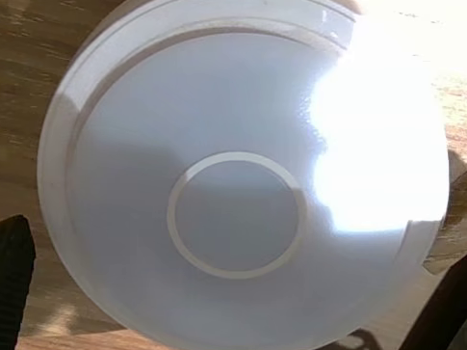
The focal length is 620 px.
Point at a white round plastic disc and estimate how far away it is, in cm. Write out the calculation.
Location: (244, 156)
Opposite edges: (64, 78), (426, 252)
Size in pixels = √((426 - 64)² + (252 - 78)²) = 402 px
True size ≈ 7.6 cm
Distance from the camera = focal length × true size / size in pixels = 620 × 7.6 / 402 = 11.7 cm
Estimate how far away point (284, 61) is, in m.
0.104
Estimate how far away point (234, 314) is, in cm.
12.6
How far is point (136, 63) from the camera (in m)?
0.107
